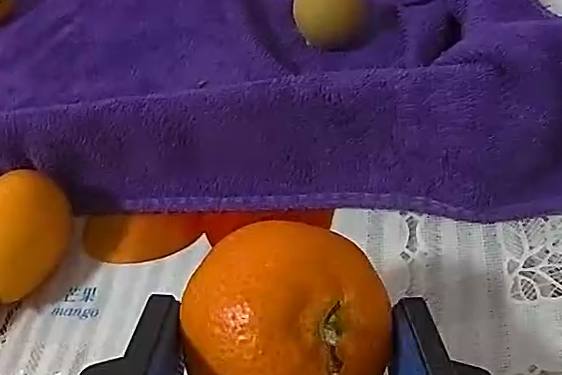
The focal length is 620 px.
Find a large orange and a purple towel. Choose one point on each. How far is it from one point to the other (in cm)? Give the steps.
Large orange: pixel (282, 312), depth ≈ 10.0 cm
Purple towel: pixel (150, 68), depth ≈ 24.5 cm
Difference in the image plane ≈ 8.2 cm
Depth difference = 24.5 - 10.0 = 14.5 cm
Total distance = √(difference in the image plane² + depth difference²) = √(8.2² + 14.5²) = 16.7 cm
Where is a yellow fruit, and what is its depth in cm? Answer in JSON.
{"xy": [22, 226], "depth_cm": 16.8}
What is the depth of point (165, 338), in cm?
10.1
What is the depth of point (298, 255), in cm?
10.8
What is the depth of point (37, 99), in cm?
25.2
